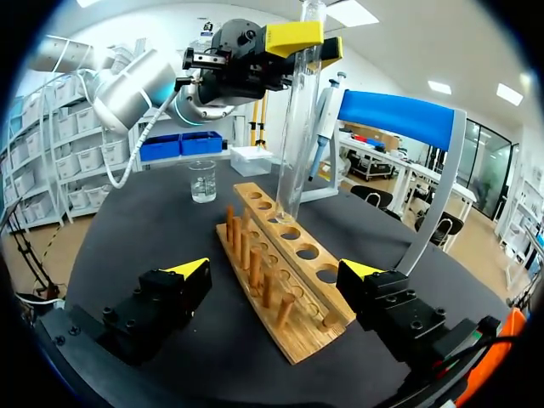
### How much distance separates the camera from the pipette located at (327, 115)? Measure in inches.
11.4 inches.

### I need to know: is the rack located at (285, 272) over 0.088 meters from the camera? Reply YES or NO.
YES.

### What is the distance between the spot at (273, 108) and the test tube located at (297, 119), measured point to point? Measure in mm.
2530 millimeters.

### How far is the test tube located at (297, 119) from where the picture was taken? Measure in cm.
12.0 centimeters.

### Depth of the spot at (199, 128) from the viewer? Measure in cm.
200.6 centimeters.

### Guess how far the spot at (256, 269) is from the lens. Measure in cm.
17.8 centimeters.

